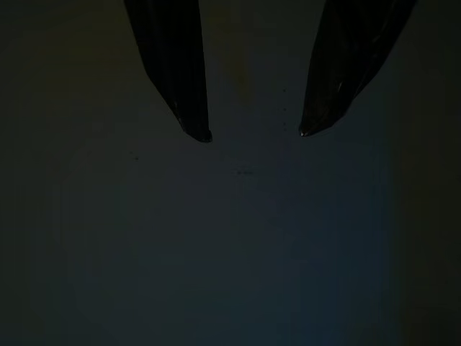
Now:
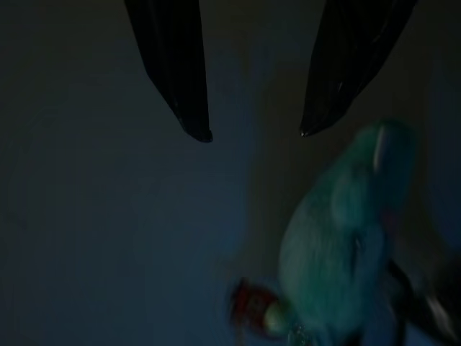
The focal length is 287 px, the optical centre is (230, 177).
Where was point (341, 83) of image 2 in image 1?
on the gripper
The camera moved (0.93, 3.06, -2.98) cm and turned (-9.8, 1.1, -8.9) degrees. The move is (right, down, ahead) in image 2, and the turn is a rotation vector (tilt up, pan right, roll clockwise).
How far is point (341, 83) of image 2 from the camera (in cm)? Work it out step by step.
Match in image 1: it moves with the camera, so can't triangulate
Depth by eye: about 8.1 cm
